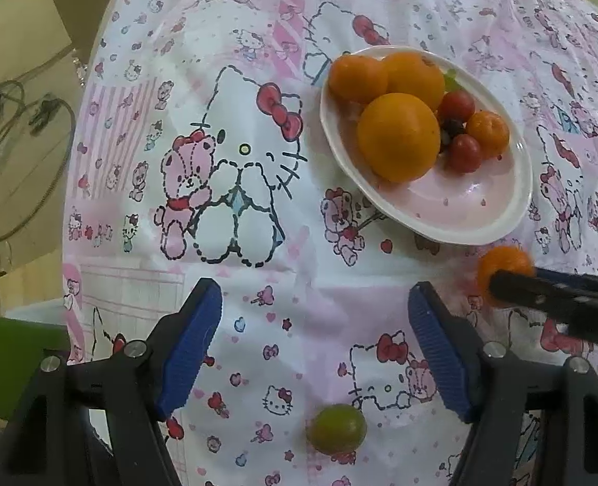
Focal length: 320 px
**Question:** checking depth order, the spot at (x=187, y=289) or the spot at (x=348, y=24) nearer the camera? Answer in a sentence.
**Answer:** The nearer one is the spot at (x=187, y=289).

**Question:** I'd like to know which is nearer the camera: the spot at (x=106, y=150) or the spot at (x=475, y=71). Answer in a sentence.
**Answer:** The spot at (x=106, y=150) is nearer.

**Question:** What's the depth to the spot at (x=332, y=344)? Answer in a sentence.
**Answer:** That's 19.0 cm.

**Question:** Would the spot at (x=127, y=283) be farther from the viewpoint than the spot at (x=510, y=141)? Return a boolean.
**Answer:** false

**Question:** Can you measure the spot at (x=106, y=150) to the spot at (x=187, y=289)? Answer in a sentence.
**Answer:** It's about 14.8 cm.

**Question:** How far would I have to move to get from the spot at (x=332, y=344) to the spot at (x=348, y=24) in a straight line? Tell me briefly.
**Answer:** About 29.4 cm, straight-line.

